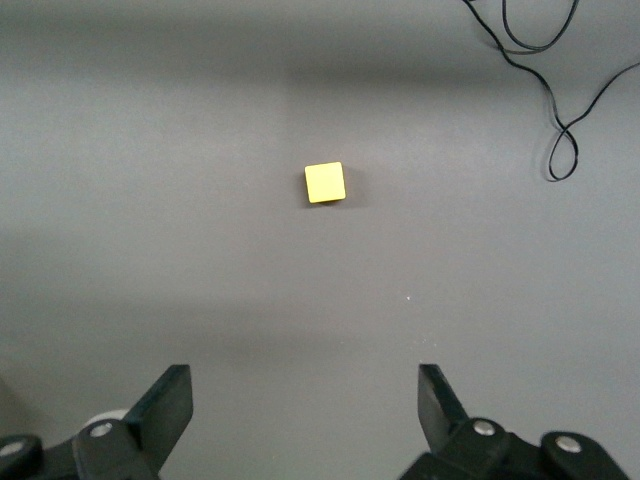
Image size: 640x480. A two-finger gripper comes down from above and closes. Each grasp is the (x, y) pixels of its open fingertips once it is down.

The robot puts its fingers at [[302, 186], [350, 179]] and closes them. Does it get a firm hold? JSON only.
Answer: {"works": true}

